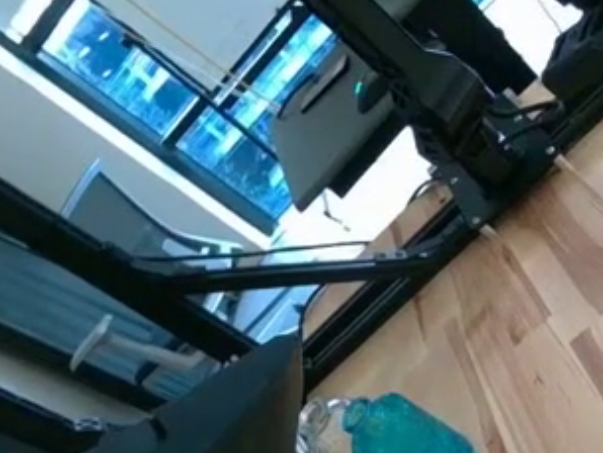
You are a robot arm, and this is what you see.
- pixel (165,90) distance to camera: 3.52 m
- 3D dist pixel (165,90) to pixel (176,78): 0.13 m
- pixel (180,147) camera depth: 3.69 m
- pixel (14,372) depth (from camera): 2.76 m
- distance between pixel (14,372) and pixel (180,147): 1.47 m
